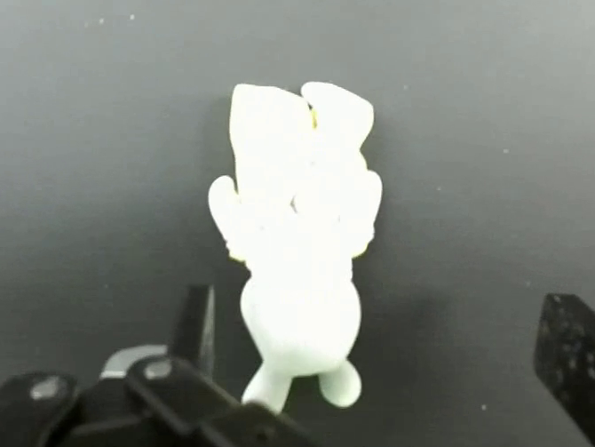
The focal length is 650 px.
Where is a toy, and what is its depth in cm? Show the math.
Position in the image: (296, 205)
Endpoints: (294, 94), (294, 378)
Apparent size = 378 - 94 = 284 px
Physical size ≈ 8.1 cm
Distance = focal length * physical size / apparent size = 650 * 8.1 / 284 = 18.5 cm
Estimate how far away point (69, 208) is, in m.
0.199
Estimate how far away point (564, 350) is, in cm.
15.2
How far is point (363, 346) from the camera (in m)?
0.212
